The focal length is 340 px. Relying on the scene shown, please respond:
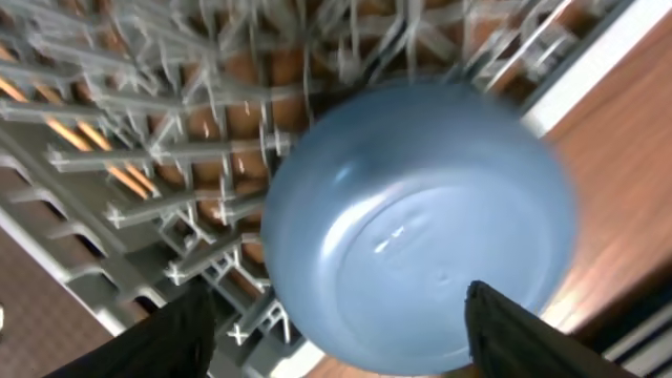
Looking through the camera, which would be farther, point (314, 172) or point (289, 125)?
point (289, 125)

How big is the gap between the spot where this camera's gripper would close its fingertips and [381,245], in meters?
0.085

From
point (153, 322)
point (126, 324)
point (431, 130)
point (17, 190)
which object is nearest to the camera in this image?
point (153, 322)

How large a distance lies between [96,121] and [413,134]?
0.895 feet

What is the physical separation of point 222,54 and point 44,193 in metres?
0.169

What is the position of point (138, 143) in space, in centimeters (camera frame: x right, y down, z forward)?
(-16.8, -3.8, 29.1)

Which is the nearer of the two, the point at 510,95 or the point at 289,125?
the point at 510,95

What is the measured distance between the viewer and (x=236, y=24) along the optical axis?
26.0 cm

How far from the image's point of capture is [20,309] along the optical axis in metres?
0.358

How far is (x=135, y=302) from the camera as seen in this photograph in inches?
9.25

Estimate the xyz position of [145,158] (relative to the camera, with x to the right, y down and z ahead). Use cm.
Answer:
(-15.5, -2.4, 28.0)

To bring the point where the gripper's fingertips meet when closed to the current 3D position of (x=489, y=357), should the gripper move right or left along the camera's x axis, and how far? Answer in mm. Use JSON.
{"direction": "right", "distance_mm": 38}

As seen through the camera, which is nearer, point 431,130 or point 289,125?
point 431,130

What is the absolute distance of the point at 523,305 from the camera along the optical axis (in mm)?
200

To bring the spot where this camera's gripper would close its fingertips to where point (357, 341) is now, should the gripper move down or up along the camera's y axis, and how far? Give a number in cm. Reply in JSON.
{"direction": "down", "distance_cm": 5.5}

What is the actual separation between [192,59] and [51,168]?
0.475 feet

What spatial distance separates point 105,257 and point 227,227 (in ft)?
0.294

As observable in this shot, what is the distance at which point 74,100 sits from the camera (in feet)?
1.008

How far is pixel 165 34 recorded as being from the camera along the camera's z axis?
0.272 metres

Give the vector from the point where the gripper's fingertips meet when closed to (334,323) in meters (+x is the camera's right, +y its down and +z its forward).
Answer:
(0.001, 0.042, 0.097)

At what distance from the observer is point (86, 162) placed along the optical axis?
231mm

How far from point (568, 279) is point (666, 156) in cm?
10.6

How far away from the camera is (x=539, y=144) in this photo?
177 millimetres

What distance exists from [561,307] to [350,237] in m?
0.199

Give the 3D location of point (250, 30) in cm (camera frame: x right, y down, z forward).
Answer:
(-6.3, -12.0, 25.9)

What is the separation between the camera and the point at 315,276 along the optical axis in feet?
0.596

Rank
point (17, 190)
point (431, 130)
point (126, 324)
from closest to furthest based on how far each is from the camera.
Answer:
point (431, 130) → point (126, 324) → point (17, 190)
